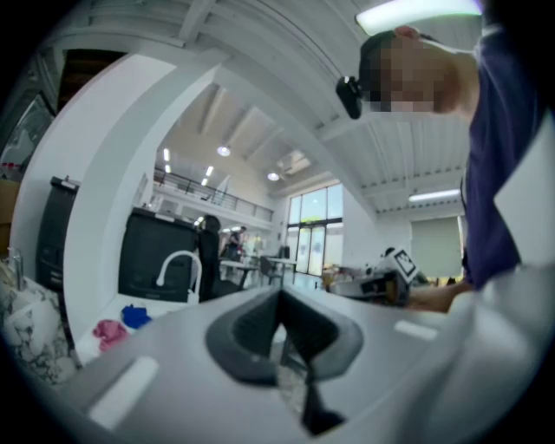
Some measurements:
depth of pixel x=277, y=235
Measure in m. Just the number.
7.12
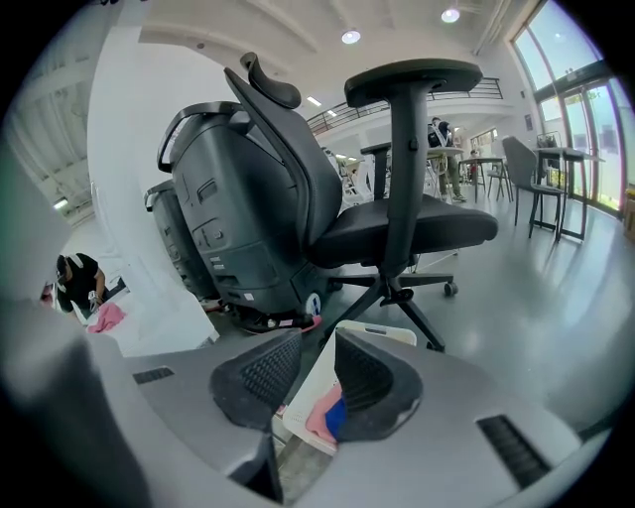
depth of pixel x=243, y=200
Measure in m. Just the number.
0.47
